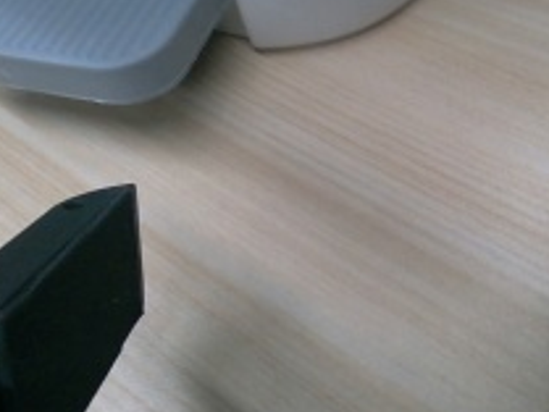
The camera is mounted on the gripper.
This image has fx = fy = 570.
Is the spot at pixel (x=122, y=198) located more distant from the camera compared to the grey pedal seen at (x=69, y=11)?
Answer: No.
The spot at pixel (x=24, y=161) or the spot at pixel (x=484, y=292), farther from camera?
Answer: The spot at pixel (x=24, y=161).
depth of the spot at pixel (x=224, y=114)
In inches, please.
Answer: 5.4 inches.
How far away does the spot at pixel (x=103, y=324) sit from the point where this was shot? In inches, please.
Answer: 3.1 inches.
